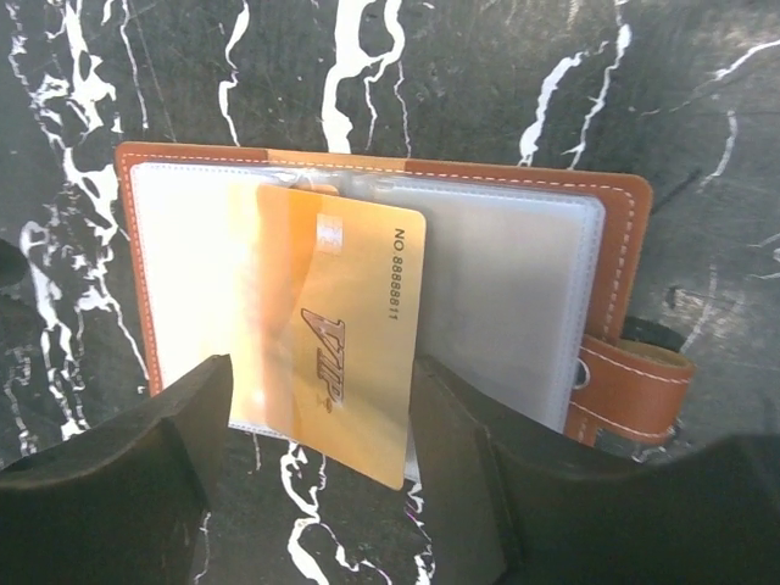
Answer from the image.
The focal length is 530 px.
measured depth of the card holder at <176, 244> (inches):
7
left or right the card holder at <176, 244>:
left
